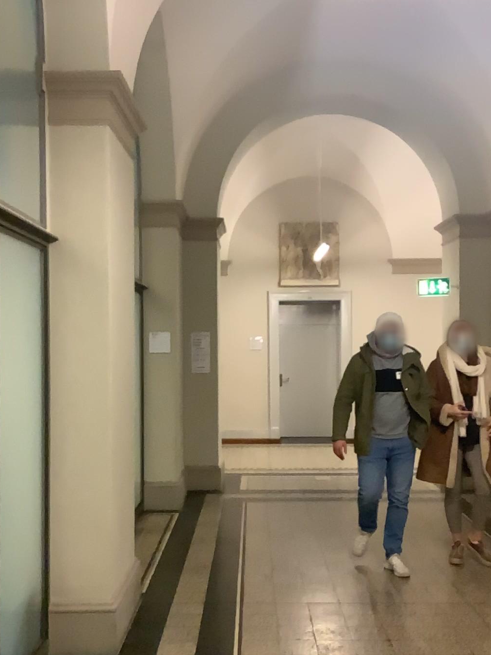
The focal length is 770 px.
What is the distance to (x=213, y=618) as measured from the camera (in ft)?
14.6

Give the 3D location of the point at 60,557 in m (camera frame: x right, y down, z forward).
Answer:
(-0.98, 1.22, 4.09)

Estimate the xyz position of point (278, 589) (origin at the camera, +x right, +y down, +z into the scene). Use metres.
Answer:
(0.22, 1.69, 4.96)

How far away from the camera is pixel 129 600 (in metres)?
4.43

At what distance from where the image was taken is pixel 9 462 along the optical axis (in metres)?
3.63

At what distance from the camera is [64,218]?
413cm

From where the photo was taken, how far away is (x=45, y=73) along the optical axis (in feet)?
13.5

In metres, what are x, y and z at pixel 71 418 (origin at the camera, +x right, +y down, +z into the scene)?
(-0.92, 0.48, 4.10)

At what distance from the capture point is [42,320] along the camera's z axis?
4151 millimetres

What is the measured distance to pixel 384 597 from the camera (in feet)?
15.7

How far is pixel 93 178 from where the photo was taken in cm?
410

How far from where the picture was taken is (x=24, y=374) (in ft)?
12.8
